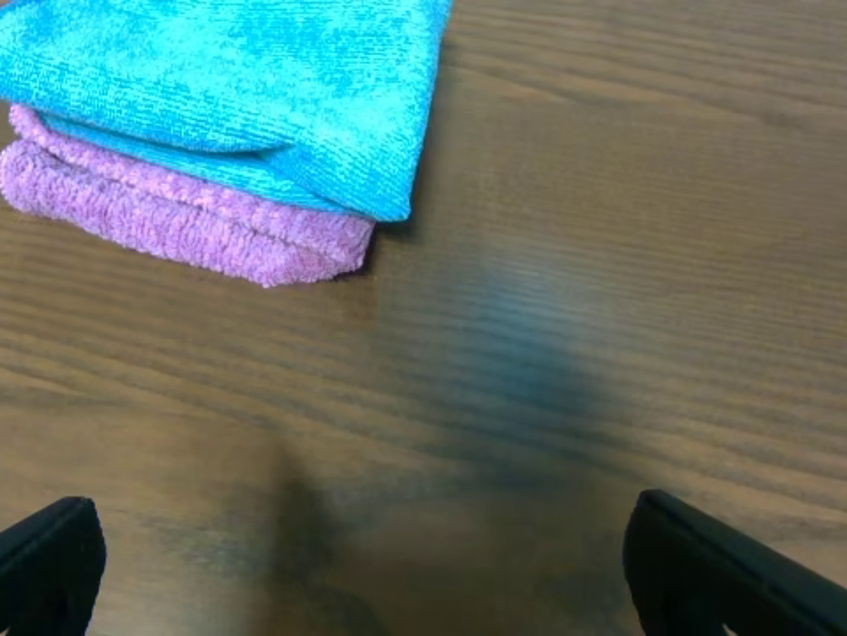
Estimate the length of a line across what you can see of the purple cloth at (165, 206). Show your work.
Actual size ≈ 14.5 cm
Opposite edges: (3, 153), (355, 268)
Apparent size = √((355 - 3)² + (268 - 153)²) = 370 px
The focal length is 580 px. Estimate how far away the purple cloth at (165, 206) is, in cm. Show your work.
Distance from the camera = focal length · actual size / apparent size = 580 · 14.5 / 370 = 22.7 cm
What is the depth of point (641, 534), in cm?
8.7
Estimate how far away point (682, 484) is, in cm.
18.2
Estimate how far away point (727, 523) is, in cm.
17.6
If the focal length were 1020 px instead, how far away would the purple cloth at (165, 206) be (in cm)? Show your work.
Distance from the camera = focal length · actual size / apparent size = 1020 · 14.5 / 370 = 40.0 cm
